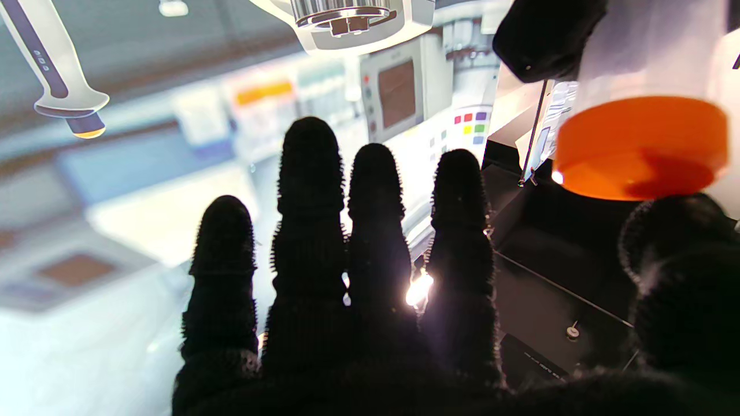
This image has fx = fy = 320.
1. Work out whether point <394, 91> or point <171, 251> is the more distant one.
Point <394, 91>
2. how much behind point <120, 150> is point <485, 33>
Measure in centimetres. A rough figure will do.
About 66 centimetres
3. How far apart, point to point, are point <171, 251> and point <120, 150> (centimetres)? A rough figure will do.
About 20 centimetres
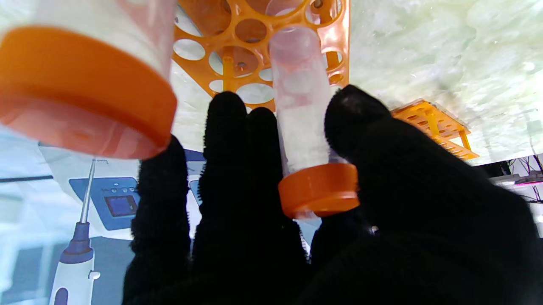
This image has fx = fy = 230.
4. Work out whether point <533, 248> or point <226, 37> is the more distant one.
Point <226, 37>
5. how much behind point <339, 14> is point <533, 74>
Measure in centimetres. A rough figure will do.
About 15 centimetres
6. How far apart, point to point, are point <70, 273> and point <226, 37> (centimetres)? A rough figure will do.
About 45 centimetres
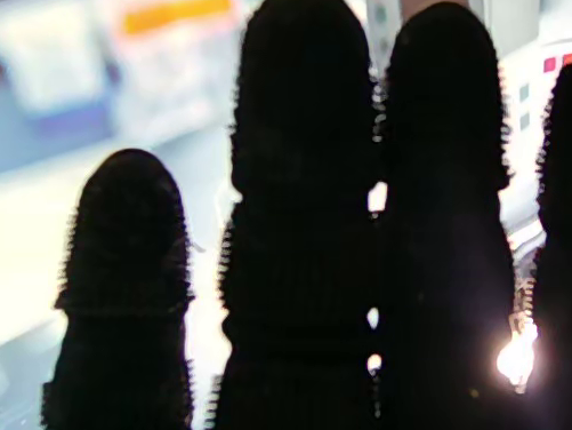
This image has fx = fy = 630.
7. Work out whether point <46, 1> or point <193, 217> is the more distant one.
Point <193, 217>
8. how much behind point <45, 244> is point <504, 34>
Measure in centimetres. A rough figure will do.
About 40 centimetres
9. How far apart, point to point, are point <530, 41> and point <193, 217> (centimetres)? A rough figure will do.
About 76 centimetres
